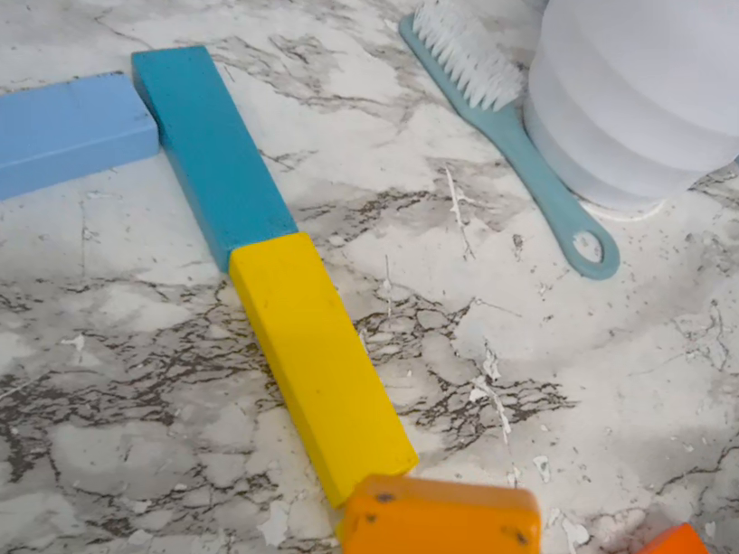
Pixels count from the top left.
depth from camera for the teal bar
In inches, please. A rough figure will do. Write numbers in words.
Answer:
Nine inches.
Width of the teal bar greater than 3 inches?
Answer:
No.
